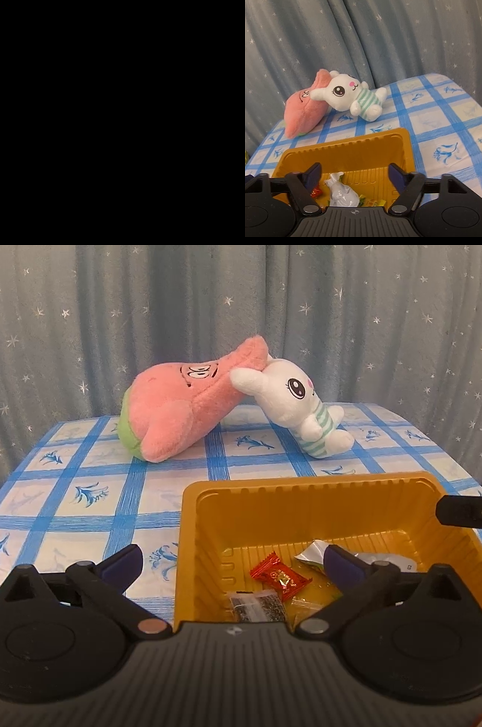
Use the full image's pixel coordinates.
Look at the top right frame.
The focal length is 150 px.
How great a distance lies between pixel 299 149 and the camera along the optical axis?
0.288 meters

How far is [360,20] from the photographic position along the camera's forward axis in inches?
19.08

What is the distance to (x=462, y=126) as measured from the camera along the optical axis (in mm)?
271

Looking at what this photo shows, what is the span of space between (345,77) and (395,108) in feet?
0.532

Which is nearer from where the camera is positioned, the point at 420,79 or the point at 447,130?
the point at 447,130

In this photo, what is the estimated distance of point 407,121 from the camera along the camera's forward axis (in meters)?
0.353

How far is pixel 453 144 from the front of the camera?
249mm

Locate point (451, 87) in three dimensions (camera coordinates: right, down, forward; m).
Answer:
(0.277, -0.102, 0.406)

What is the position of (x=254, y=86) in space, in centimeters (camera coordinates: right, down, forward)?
(-56.8, -18.0, 62.8)

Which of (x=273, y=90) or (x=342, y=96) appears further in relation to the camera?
(x=273, y=90)

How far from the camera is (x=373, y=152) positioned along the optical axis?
25.2 cm

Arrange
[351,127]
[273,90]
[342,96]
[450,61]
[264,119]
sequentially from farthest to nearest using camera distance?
1. [264,119]
2. [273,90]
3. [450,61]
4. [351,127]
5. [342,96]

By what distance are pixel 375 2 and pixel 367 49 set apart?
0.650 ft

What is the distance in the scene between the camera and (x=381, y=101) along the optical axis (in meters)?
0.398

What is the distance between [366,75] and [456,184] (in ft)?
1.843

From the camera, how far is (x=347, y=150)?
0.260 m

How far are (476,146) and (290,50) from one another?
2.356 feet
